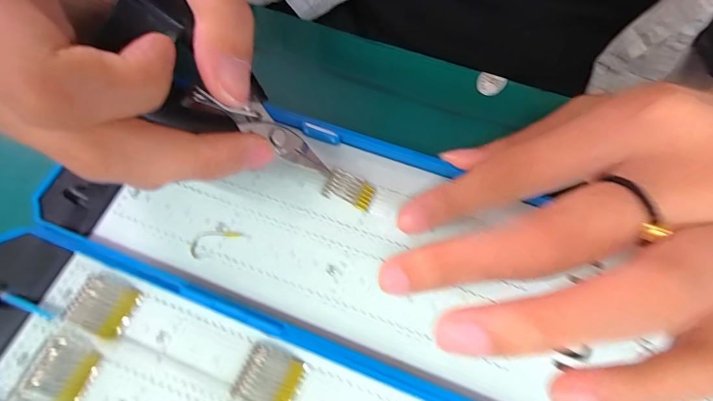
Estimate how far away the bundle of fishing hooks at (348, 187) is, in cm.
16.3
